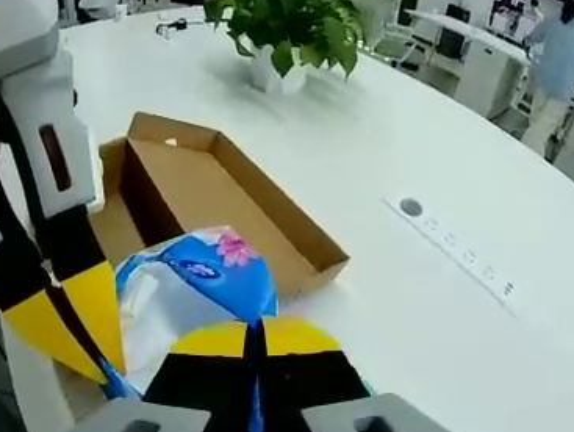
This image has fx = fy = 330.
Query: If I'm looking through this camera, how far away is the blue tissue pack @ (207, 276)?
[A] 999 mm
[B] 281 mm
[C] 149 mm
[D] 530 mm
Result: [C]
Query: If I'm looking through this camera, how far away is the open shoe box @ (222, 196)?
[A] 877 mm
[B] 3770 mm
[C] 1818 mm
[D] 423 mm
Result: [D]
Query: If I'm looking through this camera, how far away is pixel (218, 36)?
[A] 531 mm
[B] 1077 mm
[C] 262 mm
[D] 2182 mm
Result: [B]
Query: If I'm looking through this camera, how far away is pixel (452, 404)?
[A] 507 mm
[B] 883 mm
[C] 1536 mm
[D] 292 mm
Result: [D]
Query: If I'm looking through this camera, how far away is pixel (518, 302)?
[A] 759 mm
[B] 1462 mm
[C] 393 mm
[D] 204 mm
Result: [C]
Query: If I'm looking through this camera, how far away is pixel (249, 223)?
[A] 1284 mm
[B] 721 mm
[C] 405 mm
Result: [C]
